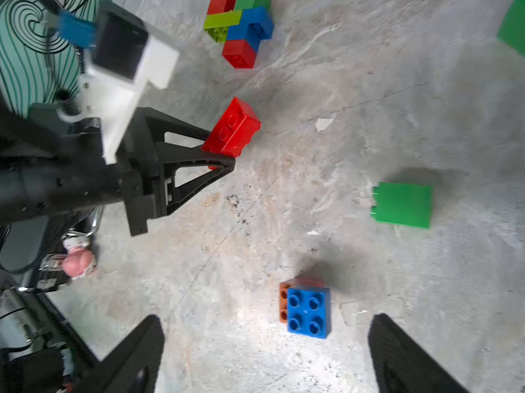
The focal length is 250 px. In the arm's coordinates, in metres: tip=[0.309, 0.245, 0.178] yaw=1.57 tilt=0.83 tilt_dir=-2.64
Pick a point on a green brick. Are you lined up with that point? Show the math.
Green brick: at (403, 200)
Where the gripper would land if lowered straight down: (345, 282)
Offset right in the picture ≈ 0.055 m
Offset up in the picture ≈ 0.066 m
Picture right, in the arm's axes = (cos(yaw), sin(yaw)) = (cos(1.57), sin(1.57)) = (0.001, 1.000)
Picture up, in the arm's axes = (-sin(yaw), cos(yaw)) = (-1.000, 0.001)
Move = offset right × picture right + offset up × picture up = 0.055 × (0.001, 1.000) + 0.066 × (-1.000, 0.001) = (-0.066, 0.055) m
Target = tip + move = (0.309, 0.245) + (-0.066, 0.055) = (0.243, 0.300) m
Distance to move = √((-0.066)² + 0.055²) = 0.086 m
Lined up (within 0.02 m)? 0.086 ≥ 0.02, so no
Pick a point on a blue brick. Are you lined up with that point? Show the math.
Blue brick: at (307, 305)
Where the gripper would land if lowered straight down: (345, 282)
Offset right in the picture ≈ -0.019 m
Offset up in the picture ≈ -0.011 m
Picture right, in the arm's axes = (cos(yaw), sin(yaw)) = (cos(1.57), sin(1.57)) = (0.001, 1.000)
Picture up, in the arm's axes = (-sin(yaw), cos(yaw)) = (-1.000, 0.001)
Move = offset right × picture right + offset up × picture up = -0.019 × (0.001, 1.000) + (-0.011) × (-1.000, 0.001) = (0.011, -0.019) m
Target = tip + move = (0.309, 0.245) + (0.011, -0.019) = (0.320, 0.226) m
Distance to move = √(0.011² + (-0.019)²) = 0.022 m
Lined up (within 0.02 m)? 0.022 ≥ 0.02, so no
